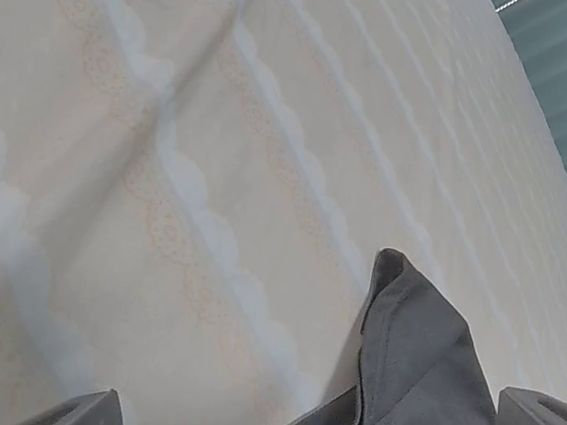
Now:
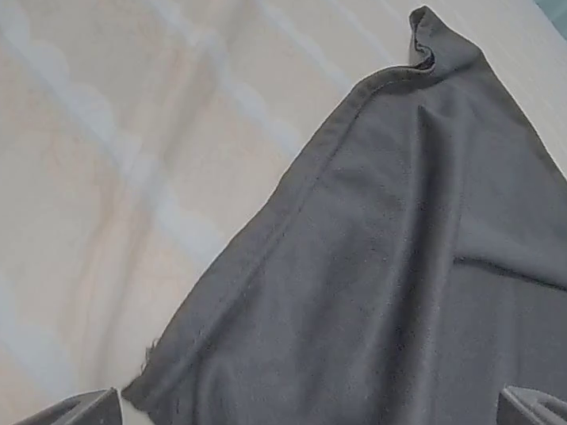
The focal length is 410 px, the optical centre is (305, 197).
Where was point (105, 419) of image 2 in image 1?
on the gripper
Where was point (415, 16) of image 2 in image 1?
[382, 265]
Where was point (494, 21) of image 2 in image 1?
[506, 206]
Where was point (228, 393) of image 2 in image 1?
out of view
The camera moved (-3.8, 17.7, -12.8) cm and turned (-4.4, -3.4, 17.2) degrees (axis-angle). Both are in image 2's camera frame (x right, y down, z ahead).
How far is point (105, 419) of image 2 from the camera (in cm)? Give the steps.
In image 1: it moves with the camera, so can't triangulate
Estimated depth ≈ 8.7 cm
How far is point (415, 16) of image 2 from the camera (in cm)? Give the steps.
In image 1: (382, 265)
Lens distortion: too large to triangulate
Estimated depth ≈ 36.4 cm
